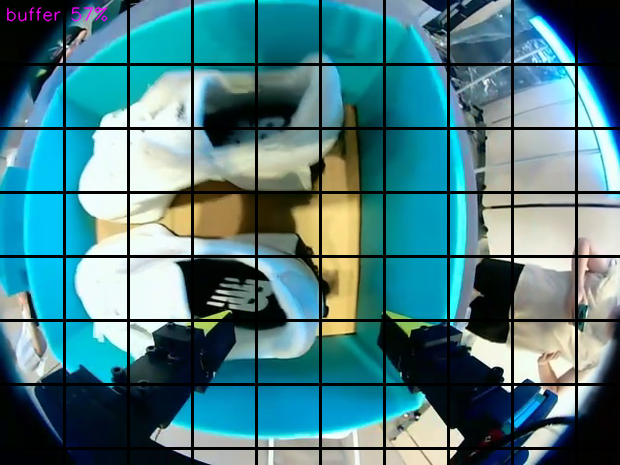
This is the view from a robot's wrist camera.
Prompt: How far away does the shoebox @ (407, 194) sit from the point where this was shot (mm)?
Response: 136mm

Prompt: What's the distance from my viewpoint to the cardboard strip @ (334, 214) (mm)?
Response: 216mm

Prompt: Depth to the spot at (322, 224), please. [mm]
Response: 214mm

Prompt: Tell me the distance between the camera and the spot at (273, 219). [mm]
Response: 207mm

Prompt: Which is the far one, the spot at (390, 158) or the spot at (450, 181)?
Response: the spot at (390, 158)

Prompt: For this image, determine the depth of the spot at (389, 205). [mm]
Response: 162mm

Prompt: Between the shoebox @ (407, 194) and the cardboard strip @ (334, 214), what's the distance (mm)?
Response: 92mm

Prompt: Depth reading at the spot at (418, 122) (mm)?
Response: 111mm

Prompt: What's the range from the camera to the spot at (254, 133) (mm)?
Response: 156mm

